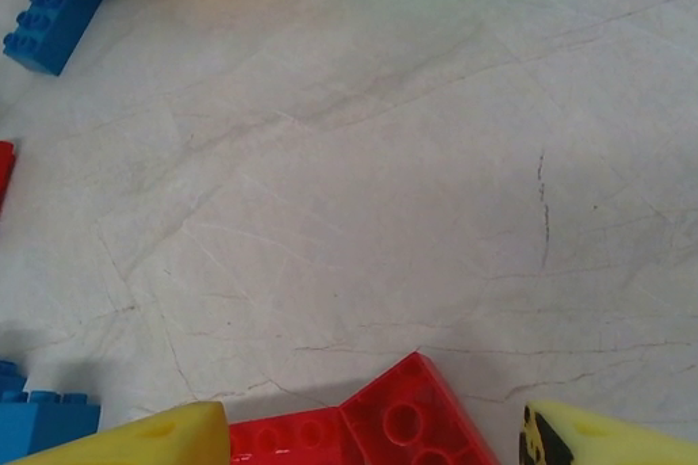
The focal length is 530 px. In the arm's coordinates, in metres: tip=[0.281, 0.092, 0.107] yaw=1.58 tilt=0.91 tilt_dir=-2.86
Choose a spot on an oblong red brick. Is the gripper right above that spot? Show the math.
Oblong red brick: at (433, 462)
Where the gripper would land: (456, 439)
Gap right in the picture ≈ -0.008 m
Gap up in the picture ≈ -0.006 m
Picture right, in the arm's axes = (cos(yaw), sin(yaw)) = (cos(1.58), sin(1.58)) = (-0.009, 1.000)
Picture up, in the arm's axes = (-sin(yaw), cos(yaw)) = (-1.000, -0.009)
Move = gap right · picture right + gap up · picture up = -0.008 · (-0.009, 1.000) + (-0.006) · (-1.000, -0.009) = (0.006, -0.008) m
Goal = tip + move = (0.281, 0.092) + (0.006, -0.008) = (0.287, 0.084) m
Length of the move = √(0.006² + (-0.008)²) = 0.010 m
Lined up (within 0.02 m)? 0.010 < 0.02, so yes
